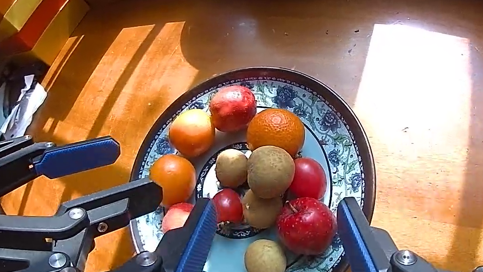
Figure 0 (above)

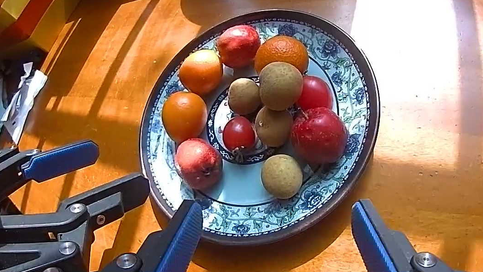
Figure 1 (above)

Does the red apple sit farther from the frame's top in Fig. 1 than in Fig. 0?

no

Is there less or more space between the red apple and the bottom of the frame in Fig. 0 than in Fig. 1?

less

